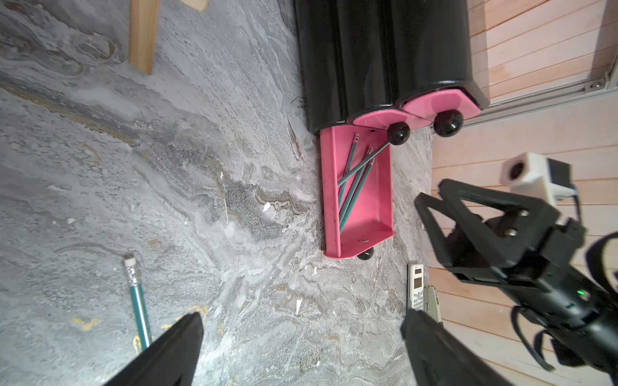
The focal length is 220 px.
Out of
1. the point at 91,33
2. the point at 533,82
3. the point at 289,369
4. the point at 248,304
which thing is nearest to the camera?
the point at 91,33

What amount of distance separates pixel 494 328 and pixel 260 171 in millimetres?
732

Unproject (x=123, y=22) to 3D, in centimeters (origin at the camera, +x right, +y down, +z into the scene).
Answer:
(-14.1, -12.8, 16.9)

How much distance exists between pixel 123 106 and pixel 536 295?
34.7 centimetres

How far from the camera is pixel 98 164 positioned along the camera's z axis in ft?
0.511

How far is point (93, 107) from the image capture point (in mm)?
155

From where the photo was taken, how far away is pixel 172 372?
0.247 ft

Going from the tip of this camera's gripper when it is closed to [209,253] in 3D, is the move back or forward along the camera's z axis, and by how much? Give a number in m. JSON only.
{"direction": "forward", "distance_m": 0.112}

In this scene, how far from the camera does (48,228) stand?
138 millimetres

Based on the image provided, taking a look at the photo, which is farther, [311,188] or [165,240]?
[311,188]

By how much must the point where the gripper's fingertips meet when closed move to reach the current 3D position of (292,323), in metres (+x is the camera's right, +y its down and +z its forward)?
(-0.014, 0.100, 0.179)

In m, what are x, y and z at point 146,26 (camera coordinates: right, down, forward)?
(-0.107, -0.108, 0.146)

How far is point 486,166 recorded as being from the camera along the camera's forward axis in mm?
649

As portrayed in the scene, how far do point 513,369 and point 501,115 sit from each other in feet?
2.082

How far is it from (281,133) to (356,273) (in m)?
0.257

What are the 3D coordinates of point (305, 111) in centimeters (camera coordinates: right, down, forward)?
(0.3, -11.3, 30.6)

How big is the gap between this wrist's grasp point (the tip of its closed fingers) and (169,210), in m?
0.151

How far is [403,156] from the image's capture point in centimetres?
54.8

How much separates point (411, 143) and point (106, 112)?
0.618 metres

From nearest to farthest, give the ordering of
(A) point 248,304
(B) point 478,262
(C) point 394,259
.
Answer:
(B) point 478,262 → (A) point 248,304 → (C) point 394,259

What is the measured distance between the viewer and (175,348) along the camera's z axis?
0.250ft

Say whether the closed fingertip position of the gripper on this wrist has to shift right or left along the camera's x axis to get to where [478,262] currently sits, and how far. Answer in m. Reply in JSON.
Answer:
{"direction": "right", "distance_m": 0.162}

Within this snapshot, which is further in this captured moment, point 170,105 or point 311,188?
point 311,188

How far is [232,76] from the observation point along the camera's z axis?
23.0 centimetres

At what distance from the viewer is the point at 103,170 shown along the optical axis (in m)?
0.157

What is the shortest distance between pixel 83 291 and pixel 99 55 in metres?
0.159

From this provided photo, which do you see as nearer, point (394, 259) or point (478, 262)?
point (478, 262)
